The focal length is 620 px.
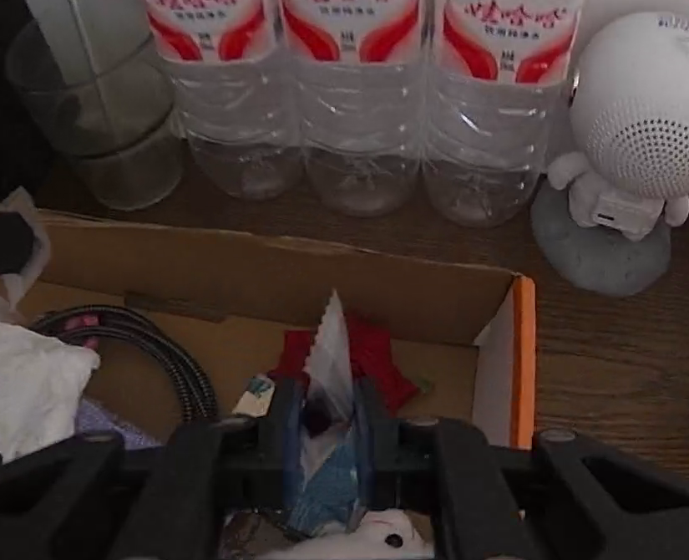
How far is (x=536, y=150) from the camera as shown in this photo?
10.93 inches

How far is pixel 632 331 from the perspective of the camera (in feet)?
0.977

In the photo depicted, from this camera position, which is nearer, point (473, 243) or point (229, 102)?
point (229, 102)

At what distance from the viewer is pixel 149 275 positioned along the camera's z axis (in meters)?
0.289

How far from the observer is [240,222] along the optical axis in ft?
1.130

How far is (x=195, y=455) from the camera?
0.278 feet

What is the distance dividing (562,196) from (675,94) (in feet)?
0.369

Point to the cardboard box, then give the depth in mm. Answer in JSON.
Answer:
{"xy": [281, 267], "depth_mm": 261}

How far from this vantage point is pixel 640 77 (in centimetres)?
22.3

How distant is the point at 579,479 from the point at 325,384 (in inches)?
2.52

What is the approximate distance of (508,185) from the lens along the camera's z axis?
0.987ft

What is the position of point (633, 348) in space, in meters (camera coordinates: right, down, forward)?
(0.148, 0.036, 0.293)

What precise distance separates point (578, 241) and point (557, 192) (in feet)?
0.103

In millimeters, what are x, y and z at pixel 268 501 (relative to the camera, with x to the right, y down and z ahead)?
(-12, 36, 95)

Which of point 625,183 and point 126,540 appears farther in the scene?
point 625,183

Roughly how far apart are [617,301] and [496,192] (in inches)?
3.46

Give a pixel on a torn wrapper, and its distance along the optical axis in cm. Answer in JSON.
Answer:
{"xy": [330, 352], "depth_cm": 13.6}

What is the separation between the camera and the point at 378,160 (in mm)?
303

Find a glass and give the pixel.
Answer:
[96, 112]

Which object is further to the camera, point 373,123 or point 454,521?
point 373,123
